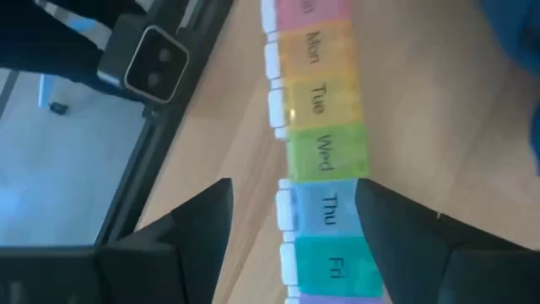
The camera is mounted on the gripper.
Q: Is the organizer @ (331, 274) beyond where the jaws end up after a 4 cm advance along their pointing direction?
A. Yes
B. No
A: B. No
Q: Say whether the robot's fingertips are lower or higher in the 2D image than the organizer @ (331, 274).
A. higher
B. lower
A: A. higher
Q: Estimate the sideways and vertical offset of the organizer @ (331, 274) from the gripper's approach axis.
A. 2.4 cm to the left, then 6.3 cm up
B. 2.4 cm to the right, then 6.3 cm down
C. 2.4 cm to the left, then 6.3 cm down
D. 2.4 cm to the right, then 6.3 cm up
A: B. 2.4 cm to the right, then 6.3 cm down
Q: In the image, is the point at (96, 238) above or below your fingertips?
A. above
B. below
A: B. below
